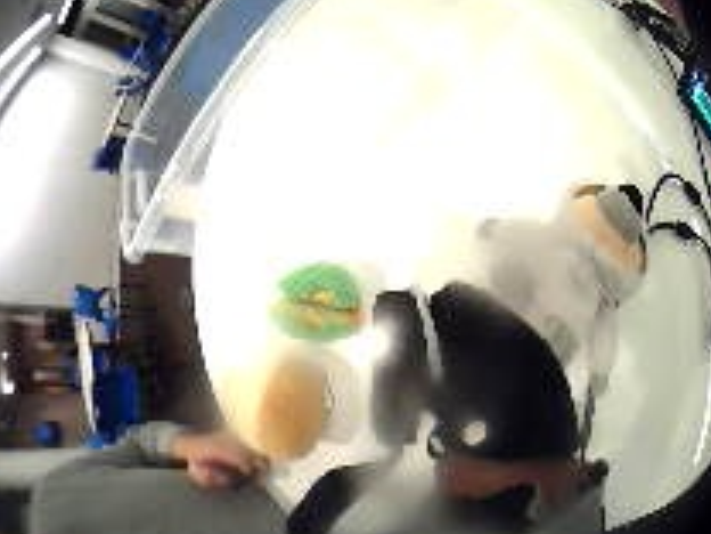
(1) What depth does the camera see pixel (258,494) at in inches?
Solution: 11.5
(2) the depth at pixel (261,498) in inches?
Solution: 11.3
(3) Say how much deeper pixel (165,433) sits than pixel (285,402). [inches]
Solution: 4.4
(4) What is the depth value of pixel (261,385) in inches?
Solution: 9.3
